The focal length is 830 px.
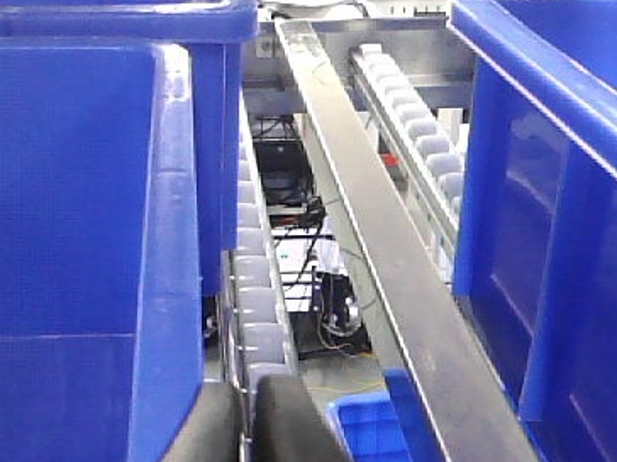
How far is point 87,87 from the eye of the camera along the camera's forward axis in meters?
0.373

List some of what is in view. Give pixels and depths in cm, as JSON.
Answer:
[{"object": "steel rail", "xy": [409, 298], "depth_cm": 43.6}, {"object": "roller lane", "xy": [256, 312], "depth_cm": 48.4}]

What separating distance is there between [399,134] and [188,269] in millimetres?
558

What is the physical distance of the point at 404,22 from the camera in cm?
94.7

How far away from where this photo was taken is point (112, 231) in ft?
1.332

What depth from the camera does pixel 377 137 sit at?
0.819 meters

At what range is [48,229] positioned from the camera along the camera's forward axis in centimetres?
40.2

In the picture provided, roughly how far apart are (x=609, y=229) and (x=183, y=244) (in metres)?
0.164

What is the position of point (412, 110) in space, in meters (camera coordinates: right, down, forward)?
(0.095, -0.110, 0.772)

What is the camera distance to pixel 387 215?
0.523 meters

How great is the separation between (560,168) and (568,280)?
0.045 meters

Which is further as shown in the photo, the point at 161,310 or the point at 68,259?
the point at 68,259

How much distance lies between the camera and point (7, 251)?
0.405 metres

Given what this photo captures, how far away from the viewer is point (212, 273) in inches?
20.31

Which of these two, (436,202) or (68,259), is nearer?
(68,259)

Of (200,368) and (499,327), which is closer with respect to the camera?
(200,368)

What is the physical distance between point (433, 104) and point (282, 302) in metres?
0.538

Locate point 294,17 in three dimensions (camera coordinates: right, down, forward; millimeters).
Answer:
(-17, -245, 957)
